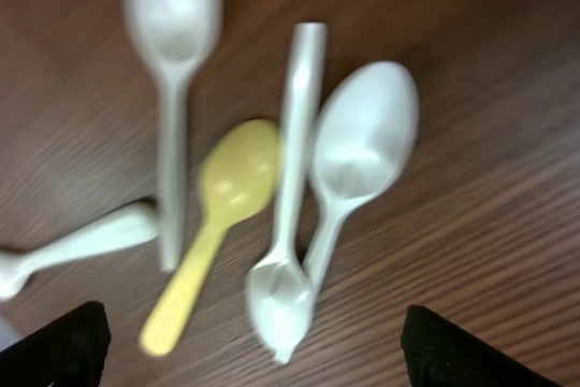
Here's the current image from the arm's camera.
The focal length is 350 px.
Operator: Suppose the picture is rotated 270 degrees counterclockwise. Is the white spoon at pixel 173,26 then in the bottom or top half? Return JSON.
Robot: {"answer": "top"}
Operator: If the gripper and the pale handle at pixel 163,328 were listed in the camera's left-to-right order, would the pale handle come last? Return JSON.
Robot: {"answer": "no"}
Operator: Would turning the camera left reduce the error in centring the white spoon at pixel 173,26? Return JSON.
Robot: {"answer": "yes"}
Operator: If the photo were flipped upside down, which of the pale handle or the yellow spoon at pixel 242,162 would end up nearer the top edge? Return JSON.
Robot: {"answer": "the pale handle"}
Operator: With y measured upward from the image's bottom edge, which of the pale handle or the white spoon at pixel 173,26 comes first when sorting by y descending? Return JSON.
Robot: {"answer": "the white spoon"}
